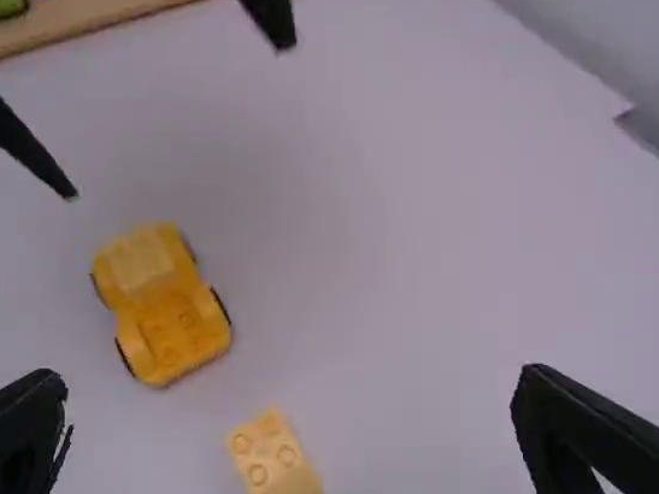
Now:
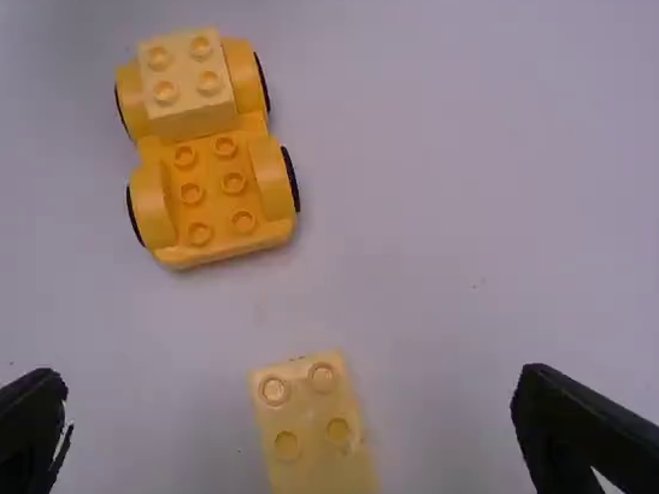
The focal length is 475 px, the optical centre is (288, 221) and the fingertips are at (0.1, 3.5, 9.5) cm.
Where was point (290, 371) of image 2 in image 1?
[249, 427]
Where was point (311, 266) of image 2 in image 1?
[249, 360]
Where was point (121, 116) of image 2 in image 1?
[98, 294]
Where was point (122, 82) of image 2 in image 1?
[97, 273]
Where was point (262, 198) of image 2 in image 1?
[205, 324]
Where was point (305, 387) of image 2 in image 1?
[260, 434]
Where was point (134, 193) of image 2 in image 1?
[121, 340]
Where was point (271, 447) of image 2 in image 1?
[247, 477]
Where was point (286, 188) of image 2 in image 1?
[219, 314]
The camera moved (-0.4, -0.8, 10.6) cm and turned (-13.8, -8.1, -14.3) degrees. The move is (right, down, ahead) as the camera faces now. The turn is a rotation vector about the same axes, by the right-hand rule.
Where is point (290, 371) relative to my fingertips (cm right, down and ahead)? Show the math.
In image 1: (249, 427)
Lens distortion: small
Without the rotation = (249, 427) rotated by (13.8, 8.1, 14.3) degrees = (284, 295)
Shift in y = 295 - 371 = -76 px
Pixels from centre = 295 - 221 = 74 px
Depth = (focal length * move down - pixels from centre * move ahead) / shift = (475 * (-0.8) - 74 * 10.6) / (-76) = (-380 - 784.4) / (-76) = -1164.4 / (-76) = 15.3 cm
Right of the camera = (x - centre x) * depth / focal length = (290 - 288) * 15.3 / 475 = 0.1 cm
Down from the camera = (y - centre y) * depth / focal length = (371 - 221) * 15.3 / 475 = 4.8 cm
From the fingertips = (right, down, depth) - fingertips = (0.1, 4.8, 15.3) - (0.1, 3.5, 9.5) = (0.0, 1.3, 5.8) cm
Would closing now pinch that exact spot? no
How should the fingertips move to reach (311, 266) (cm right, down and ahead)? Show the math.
In image 1: (249, 360)
Lens distortion: small
Without the rotation = (249, 360) rotated by (13.8, 8.1, 14.3) degrees = (298, 237)
Shift in y = 237 - 266 = -29 px
Pixels from centre = 237 - 221 = 16 px
Depth = (focal length * move down - pixels from centre * move ahead) / shift = (475 * (-0.8) - 16 * 10.6) / (-29) = (-380 - 169.6) / (-29) = -549.6 / (-29) = 19.0 cm
Right of the camera = (x - centre x) * depth / focal length = (311 - 288) * 19.0 / 475 = 0.9 cm
Down from the camera = (y - centre y) * depth / focal length = (266 - 221) * 19.0 / 475 = 1.8 cm
From the fingertips = (right, down, depth) - fingertips = (0.9, 1.8, 19.0) - (0.1, 3.5, 9.5) = (0.8, -1.7, 9.5) cm
Would closing now pinch that exact spot? no
